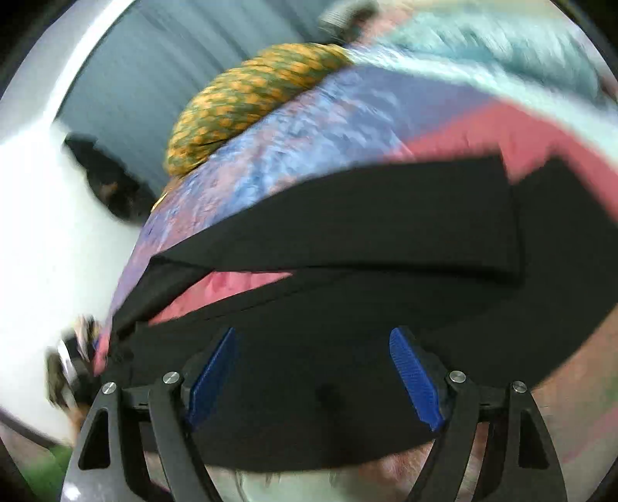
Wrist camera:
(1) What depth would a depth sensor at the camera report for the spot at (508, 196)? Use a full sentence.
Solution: Measured from the camera, the spot at (508, 196) is 5.5 inches away.
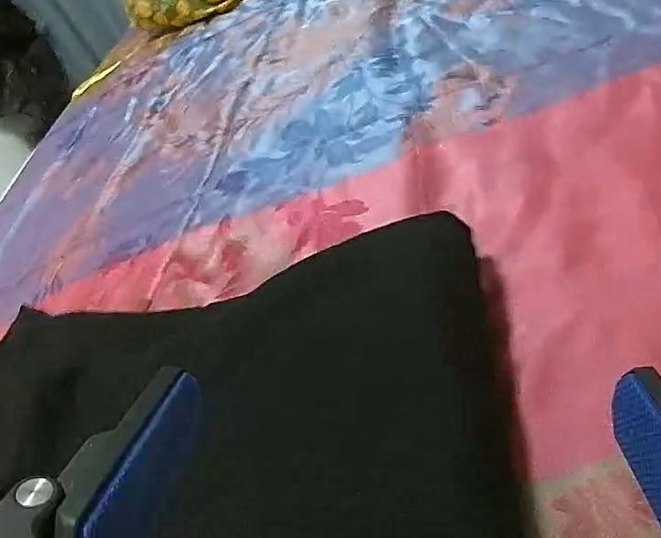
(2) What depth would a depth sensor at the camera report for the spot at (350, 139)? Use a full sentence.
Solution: Measured from the camera, the spot at (350, 139) is 17.2 inches away.
